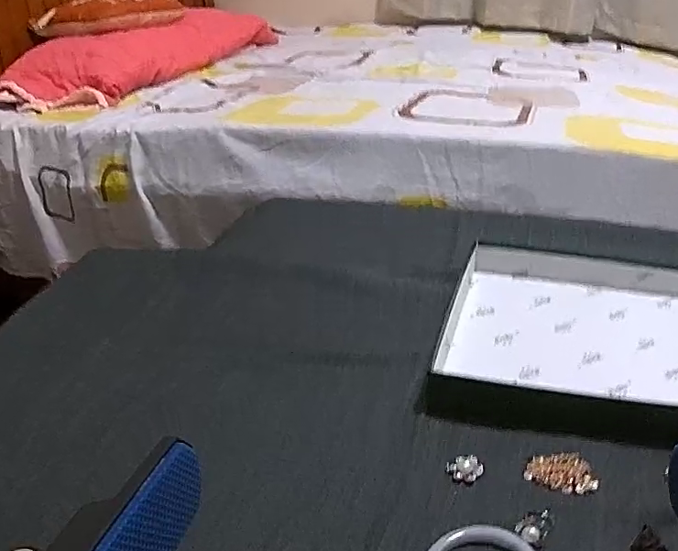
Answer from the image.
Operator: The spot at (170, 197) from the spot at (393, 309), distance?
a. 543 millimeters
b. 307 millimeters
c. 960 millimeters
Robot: a.
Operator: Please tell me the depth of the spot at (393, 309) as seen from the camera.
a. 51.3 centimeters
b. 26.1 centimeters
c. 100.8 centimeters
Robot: a.
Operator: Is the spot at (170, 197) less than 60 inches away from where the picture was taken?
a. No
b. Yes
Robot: b.
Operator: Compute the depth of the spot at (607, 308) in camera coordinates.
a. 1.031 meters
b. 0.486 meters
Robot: b.
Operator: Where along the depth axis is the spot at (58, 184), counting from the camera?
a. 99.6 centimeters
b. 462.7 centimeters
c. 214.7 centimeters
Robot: a.
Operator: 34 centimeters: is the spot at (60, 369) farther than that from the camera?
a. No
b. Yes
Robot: b.
